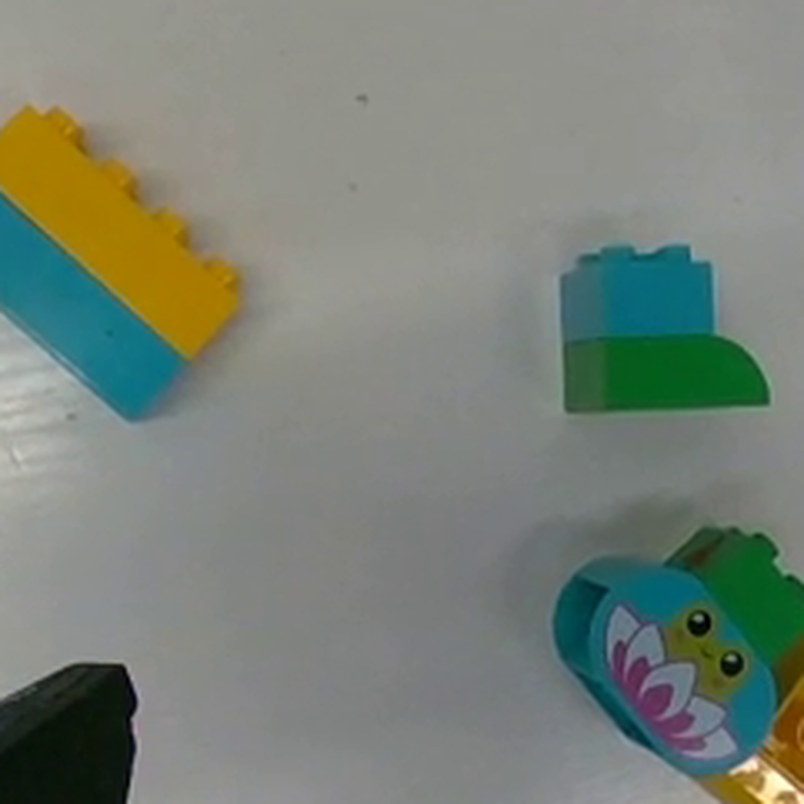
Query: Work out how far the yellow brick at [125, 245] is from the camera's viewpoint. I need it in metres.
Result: 0.299 metres.
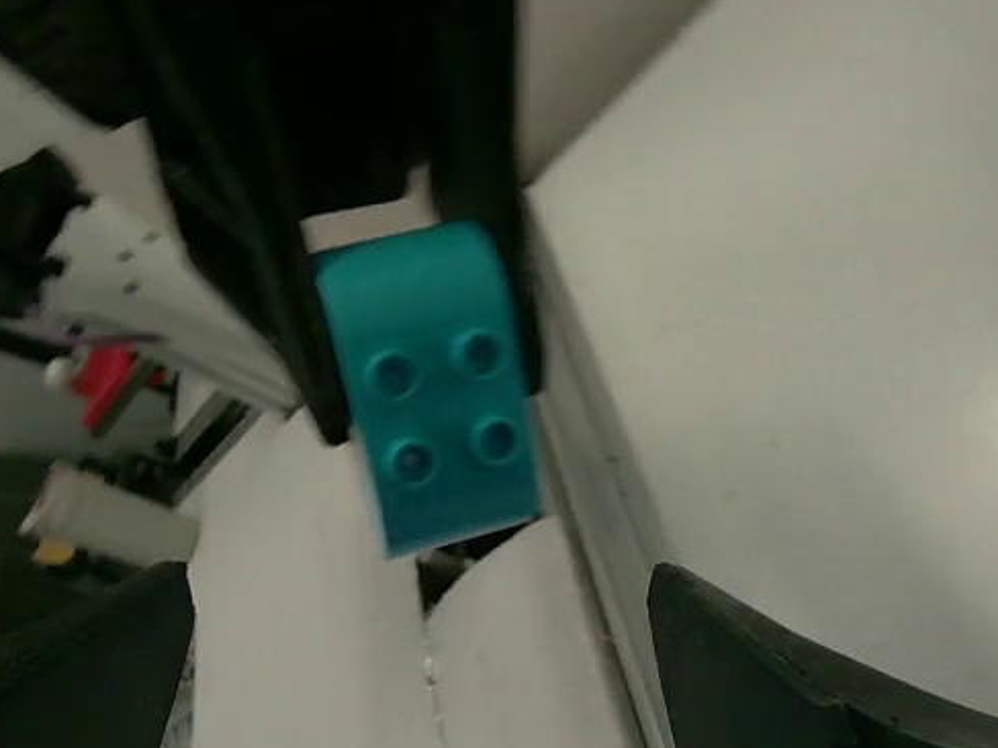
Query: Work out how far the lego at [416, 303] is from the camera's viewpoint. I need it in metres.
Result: 0.145 metres.
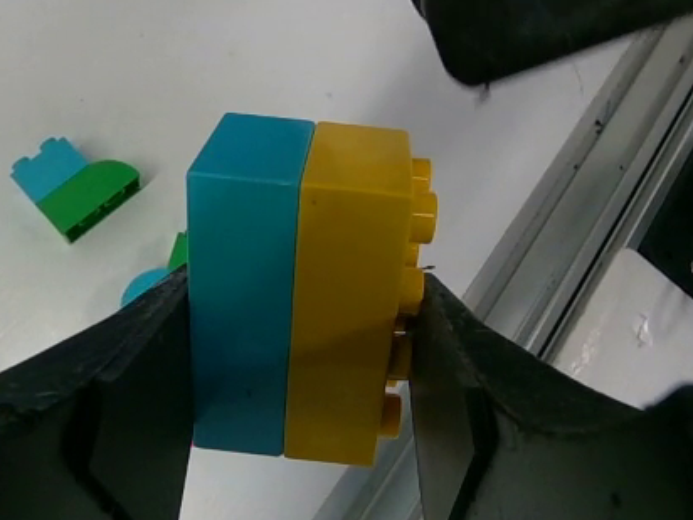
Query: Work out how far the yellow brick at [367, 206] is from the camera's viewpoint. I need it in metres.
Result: 0.113 metres.
